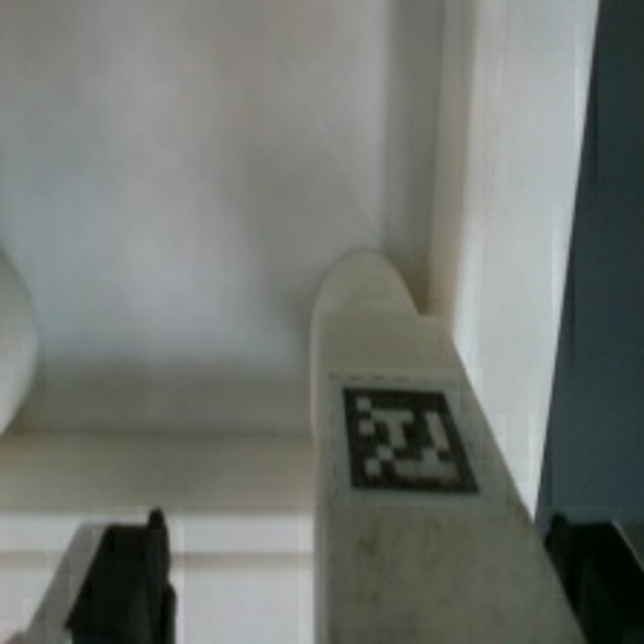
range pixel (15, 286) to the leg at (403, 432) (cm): 11.4
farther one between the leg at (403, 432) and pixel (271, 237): pixel (271, 237)
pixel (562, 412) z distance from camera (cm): 15.0
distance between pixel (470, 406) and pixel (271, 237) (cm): 6.7
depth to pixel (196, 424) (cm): 14.1
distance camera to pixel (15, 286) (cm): 12.8
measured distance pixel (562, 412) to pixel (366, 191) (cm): 7.9
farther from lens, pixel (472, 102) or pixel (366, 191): pixel (366, 191)
